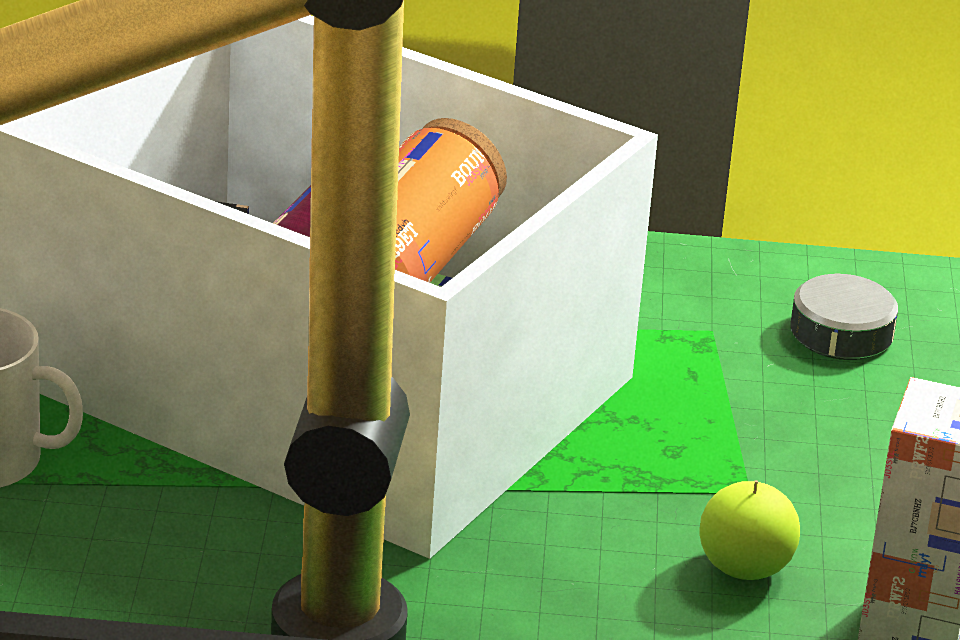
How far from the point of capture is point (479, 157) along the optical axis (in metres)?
2.262

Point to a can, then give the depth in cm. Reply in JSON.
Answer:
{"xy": [844, 316], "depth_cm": 250.6}

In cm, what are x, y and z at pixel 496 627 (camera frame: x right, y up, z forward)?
(1.2, -21.7, 218.9)

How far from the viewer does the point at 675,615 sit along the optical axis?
2.214 meters

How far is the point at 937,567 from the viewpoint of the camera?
213.7 cm

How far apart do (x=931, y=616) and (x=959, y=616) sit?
0.77 inches

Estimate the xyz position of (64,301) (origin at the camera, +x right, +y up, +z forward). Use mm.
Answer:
(-313, 14, 2340)

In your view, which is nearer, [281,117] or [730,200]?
[281,117]

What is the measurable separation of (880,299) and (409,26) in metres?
2.414

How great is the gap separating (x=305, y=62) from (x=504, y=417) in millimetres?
385

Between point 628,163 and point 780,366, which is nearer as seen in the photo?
point 628,163

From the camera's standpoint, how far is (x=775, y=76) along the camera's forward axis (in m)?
4.797

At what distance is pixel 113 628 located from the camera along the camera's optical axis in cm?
183.3

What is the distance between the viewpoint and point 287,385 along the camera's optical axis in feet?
7.389

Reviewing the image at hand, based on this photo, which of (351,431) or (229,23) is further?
(351,431)

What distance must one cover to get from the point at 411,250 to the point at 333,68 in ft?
1.049

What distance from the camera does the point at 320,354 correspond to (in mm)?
2012

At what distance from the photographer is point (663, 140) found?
402.3 cm
